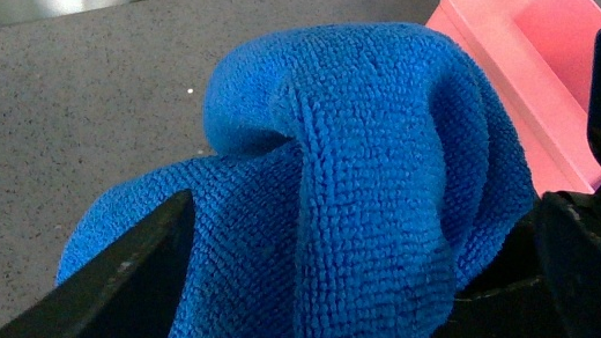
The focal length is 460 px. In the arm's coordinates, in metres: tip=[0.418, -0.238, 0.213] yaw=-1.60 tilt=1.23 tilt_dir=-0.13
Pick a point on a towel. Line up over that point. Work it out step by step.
Towel: pixel (364, 186)
Going straight down, the gripper lands at: (359, 210)
Gap right in the picture ≈ -0.006 m
Gap up in the picture ≈ -0.003 m
Picture right, in the arm's axes = (cos(yaw), sin(yaw)) = (cos(-1.60), sin(-1.60)) = (-0.029, -1.000)
Picture up, in the arm's axes = (-sin(yaw), cos(yaw)) = (1.000, -0.029)
Move = gap right * picture right + gap up * picture up = -0.006 * (-0.029, -1.000) + (-0.003) * (1.000, -0.029) = (-0.003, 0.006) m
Goal = tip + move = (0.418, -0.238) + (-0.003, 0.006) = (0.415, -0.232) m
Distance to move = sqrt((-0.003)^2 + 0.006^2) = 0.007 m
Already lined up (within 0.02 m)? 0.007 < 0.02, so yes
